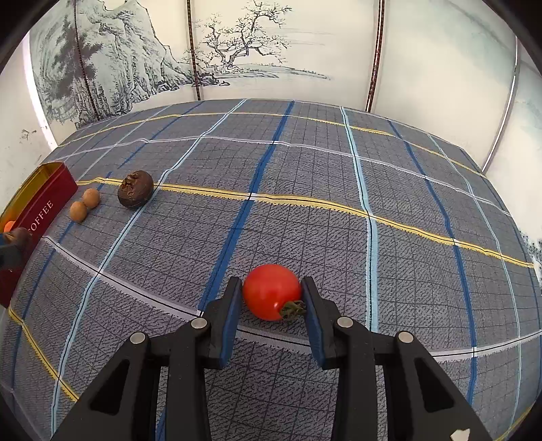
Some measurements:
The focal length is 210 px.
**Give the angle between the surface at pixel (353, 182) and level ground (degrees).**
0 degrees.

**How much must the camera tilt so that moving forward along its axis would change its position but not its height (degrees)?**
48 degrees.

